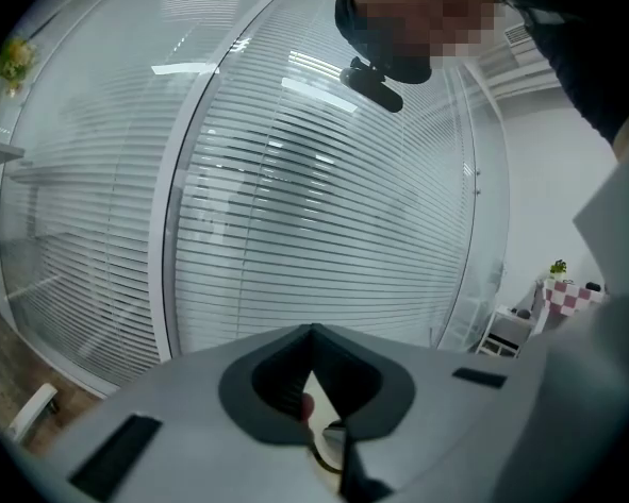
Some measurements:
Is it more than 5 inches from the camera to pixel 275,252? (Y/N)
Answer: Y.
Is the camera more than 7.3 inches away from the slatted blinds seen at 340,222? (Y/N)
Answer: Y.
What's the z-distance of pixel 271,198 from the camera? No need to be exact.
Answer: 11 inches.
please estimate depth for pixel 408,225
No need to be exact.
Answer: 16 inches.
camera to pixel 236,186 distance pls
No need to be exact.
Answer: 10 inches.
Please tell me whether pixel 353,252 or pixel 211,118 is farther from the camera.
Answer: Pixel 353,252.
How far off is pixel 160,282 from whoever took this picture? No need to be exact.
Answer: 9 inches.
